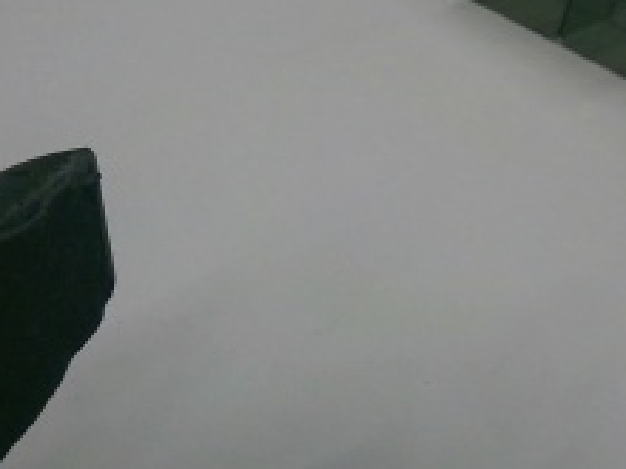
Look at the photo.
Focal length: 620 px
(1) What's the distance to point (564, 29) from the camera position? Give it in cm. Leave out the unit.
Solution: 27
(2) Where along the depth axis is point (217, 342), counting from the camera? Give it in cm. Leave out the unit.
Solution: 15
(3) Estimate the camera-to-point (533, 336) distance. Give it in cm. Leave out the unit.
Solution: 16
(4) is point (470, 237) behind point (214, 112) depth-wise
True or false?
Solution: false
